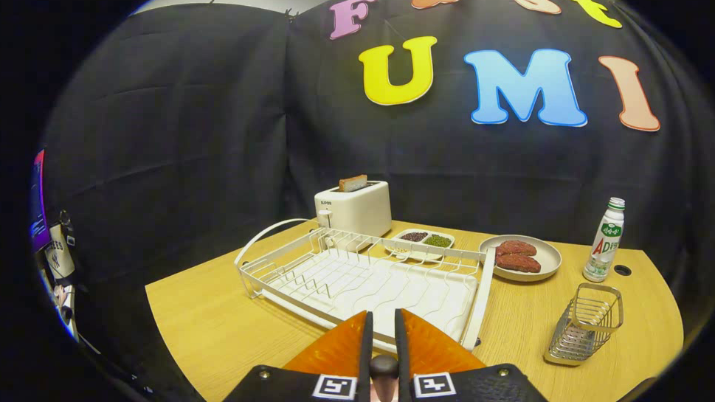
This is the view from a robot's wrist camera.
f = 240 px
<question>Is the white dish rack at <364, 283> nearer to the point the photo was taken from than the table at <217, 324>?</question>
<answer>No.</answer>
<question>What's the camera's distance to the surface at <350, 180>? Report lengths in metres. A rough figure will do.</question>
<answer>0.64m.</answer>
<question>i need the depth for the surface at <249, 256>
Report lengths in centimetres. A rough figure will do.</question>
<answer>61cm.</answer>
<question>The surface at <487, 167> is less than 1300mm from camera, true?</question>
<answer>Yes.</answer>
